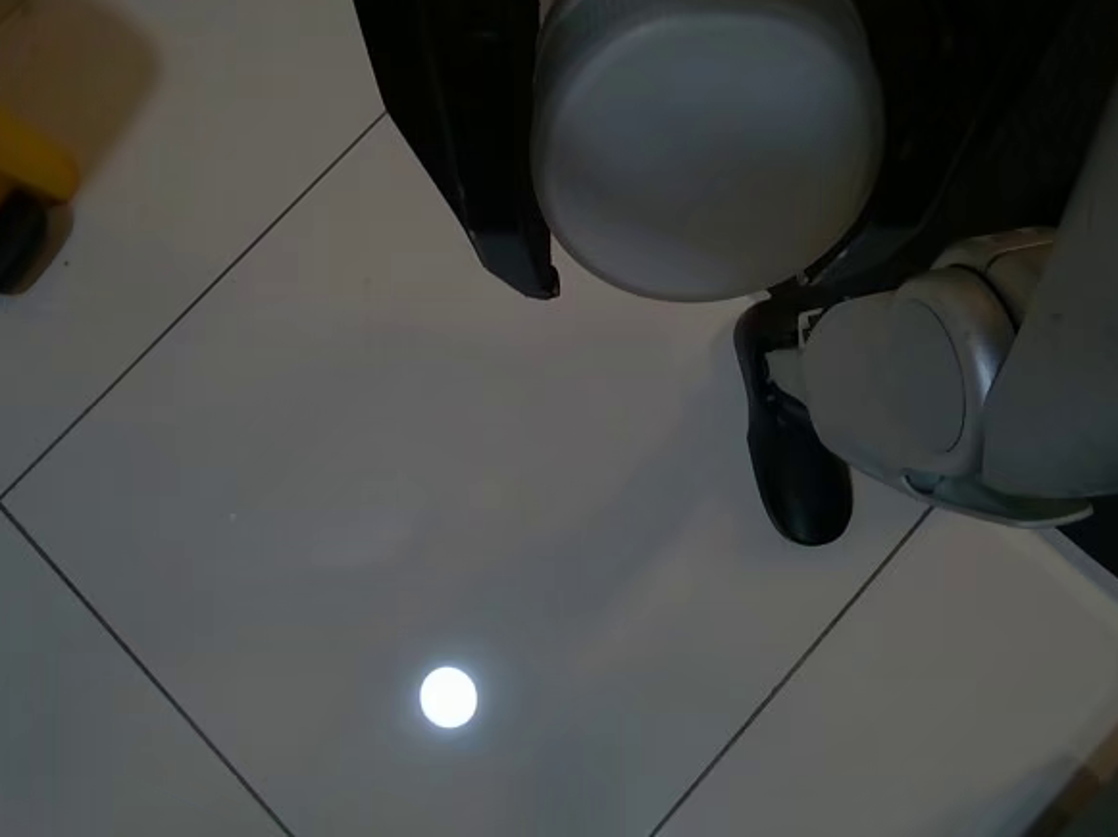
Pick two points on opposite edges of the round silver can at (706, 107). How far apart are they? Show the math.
Real size ~ 3.5 cm
Edge pixels: (535, 107), (882, 107)
Apparent size = 882 - 535 = 347 px
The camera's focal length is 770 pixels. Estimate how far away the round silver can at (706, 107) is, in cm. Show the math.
Distance = focal length * real size / apparent size = 770 * 3.5 / 347 = 7.8 cm
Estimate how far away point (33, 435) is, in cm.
61.7
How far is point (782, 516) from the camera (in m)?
0.564
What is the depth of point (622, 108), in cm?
7.5
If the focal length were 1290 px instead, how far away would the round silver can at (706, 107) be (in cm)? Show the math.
Distance = focal length * real size / apparent size = 1290 * 3.5 / 347 = 13.0 cm
